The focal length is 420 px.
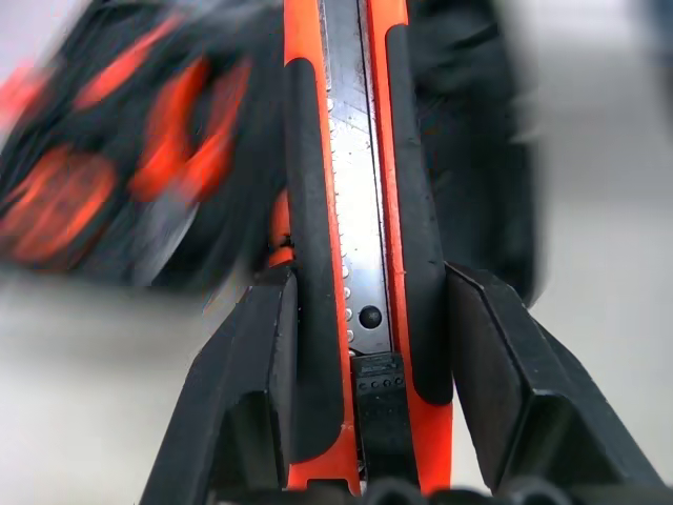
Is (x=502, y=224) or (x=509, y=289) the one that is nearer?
(x=509, y=289)

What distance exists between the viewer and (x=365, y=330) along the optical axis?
0.096 meters

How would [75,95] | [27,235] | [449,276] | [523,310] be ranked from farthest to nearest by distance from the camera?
[75,95] → [27,235] → [449,276] → [523,310]

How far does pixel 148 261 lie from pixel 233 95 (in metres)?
0.108

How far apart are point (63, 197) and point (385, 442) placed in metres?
0.204

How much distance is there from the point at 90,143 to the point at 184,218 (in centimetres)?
7.9

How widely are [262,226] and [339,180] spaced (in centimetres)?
10.4

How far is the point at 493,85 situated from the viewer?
0.785 feet

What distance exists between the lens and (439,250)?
0.097 m

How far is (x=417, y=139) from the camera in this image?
0.103 metres

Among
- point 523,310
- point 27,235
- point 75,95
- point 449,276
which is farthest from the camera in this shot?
point 75,95

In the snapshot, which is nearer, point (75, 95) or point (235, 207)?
point (235, 207)

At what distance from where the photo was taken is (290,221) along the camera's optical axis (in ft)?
0.331

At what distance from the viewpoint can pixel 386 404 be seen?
3.54 inches

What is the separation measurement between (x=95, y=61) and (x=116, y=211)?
0.366 ft

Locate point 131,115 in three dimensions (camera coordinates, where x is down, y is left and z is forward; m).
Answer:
(-0.078, 0.116, 0.235)

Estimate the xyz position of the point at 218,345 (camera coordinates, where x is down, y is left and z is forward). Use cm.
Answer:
(1.5, 2.0, 6.9)

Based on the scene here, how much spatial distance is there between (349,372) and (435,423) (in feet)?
0.072

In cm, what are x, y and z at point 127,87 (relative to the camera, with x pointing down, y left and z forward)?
(-9.7, 12.2, 24.1)

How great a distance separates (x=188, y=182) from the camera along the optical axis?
21.4 centimetres

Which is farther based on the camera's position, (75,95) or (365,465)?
(75,95)

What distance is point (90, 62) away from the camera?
25.2cm

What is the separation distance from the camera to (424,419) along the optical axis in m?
0.091
